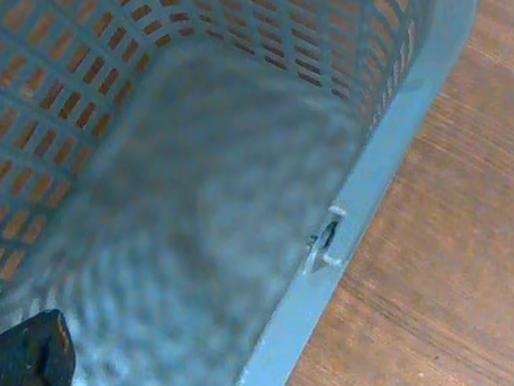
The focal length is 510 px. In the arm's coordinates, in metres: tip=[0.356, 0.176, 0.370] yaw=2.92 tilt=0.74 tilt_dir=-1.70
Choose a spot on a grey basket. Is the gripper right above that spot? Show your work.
Grey basket: pixel (141, 50)
Spot straight below the gripper: (357, 308)
Error right in the image: about -0.202 m
Error up in the image: about 0.230 m
Image right, in the arm's axes = (cos(yaw), sin(yaw)) = (cos(2.92), sin(2.92)) = (-0.976, 0.220)
Image up, in the arm's axes = (-sin(yaw), cos(yaw)) = (-0.220, -0.976)
Move = error right * image right + error up * image up = -0.202 * (-0.976, 0.220) + 0.230 * (-0.220, -0.976) = (0.147, -0.269) m
Target = tip + move = (0.356, 0.176) + (0.147, -0.269) = (0.503, -0.093) m
Distance to move = sqrt(0.147^2 + (-0.269)^2) = 0.307 m
Lined up (within 0.02 m)? 0.307 >= 0.02, so no
